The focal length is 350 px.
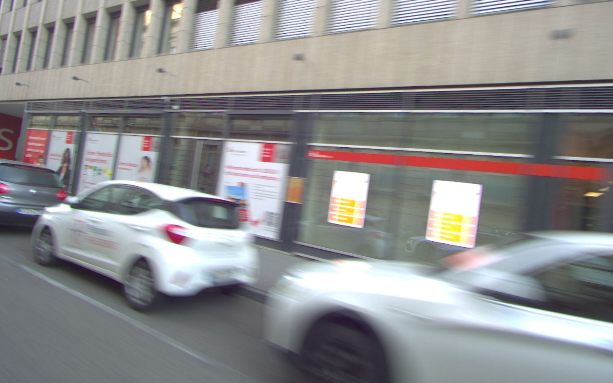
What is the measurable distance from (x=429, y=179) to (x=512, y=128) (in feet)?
6.14

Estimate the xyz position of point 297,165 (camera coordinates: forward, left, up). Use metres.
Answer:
(8.68, 0.22, 0.62)

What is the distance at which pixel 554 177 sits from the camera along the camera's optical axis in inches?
235

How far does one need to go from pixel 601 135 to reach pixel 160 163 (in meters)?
11.6

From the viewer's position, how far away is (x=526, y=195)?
6154 mm

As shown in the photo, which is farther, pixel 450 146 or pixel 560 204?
pixel 450 146

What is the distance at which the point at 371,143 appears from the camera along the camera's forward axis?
333 inches

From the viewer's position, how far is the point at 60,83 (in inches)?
588

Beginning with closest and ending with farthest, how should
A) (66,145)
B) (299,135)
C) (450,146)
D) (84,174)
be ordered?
(450,146) < (299,135) < (84,174) < (66,145)

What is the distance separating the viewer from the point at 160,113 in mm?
11352

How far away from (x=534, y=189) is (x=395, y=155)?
115 inches

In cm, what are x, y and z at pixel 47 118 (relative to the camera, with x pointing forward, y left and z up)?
(1691, 1255, 342)

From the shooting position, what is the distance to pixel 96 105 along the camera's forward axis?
13.6 m

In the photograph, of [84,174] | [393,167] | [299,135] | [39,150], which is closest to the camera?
[393,167]

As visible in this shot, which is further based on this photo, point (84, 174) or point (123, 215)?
point (84, 174)

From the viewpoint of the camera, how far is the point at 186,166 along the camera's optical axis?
10671mm

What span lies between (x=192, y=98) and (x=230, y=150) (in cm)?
237

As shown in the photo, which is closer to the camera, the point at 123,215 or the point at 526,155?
the point at 123,215

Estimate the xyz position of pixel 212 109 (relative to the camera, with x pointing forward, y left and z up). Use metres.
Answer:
(10.34, 2.79, 2.35)

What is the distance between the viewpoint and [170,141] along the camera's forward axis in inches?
442

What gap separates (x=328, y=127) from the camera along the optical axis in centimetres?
910

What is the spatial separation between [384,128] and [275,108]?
2953 millimetres

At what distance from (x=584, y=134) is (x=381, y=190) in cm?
417
